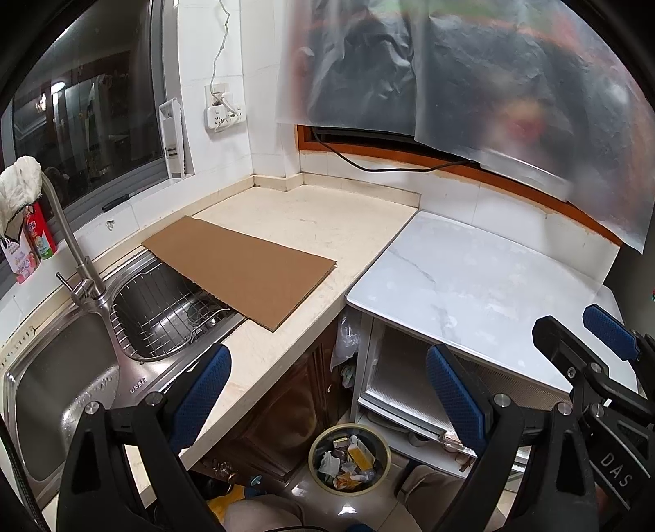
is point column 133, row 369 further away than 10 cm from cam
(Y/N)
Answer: Y
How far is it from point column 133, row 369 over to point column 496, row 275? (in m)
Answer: About 0.651 m
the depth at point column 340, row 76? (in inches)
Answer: About 18.6 in
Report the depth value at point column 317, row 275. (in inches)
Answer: About 15.8 in
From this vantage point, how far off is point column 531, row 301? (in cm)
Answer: About 34.7 cm
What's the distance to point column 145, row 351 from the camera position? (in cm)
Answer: About 36.7 cm
